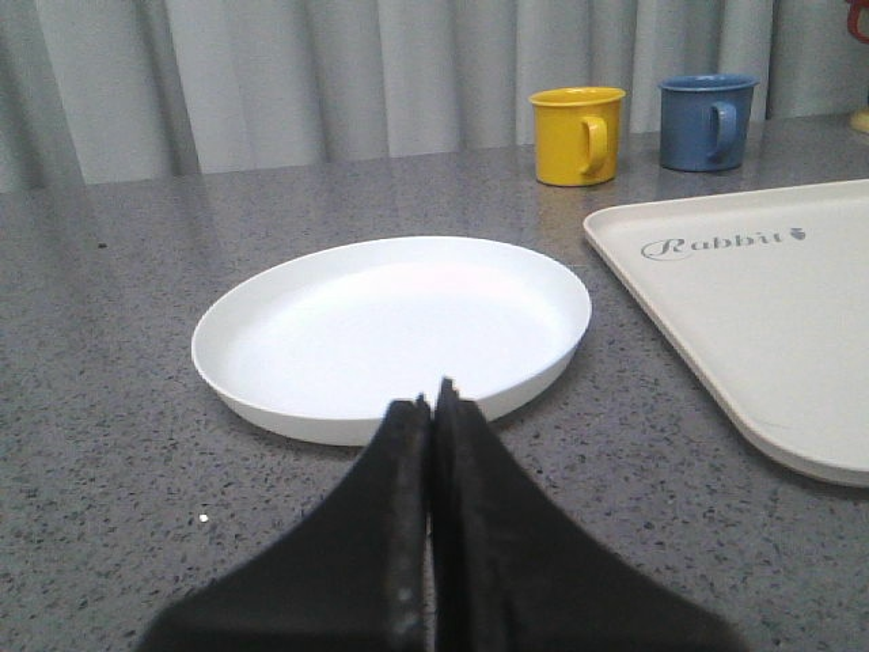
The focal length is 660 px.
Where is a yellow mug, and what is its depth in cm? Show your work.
Position in the image: (575, 118)
Opposite edges: (535, 136), (618, 136)
Size in pixels = 618 - 535 = 83 px
True size: about 6.5 cm
Depth = focal length * true size / size in pixels = 660 * 6.5 / 83 = 51.7 cm
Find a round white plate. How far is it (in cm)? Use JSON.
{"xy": [342, 332], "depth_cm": 34.0}
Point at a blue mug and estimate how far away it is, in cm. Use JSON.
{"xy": [704, 107], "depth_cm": 52.3}
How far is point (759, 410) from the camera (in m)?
0.25
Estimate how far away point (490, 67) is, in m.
0.68
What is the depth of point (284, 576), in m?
0.06
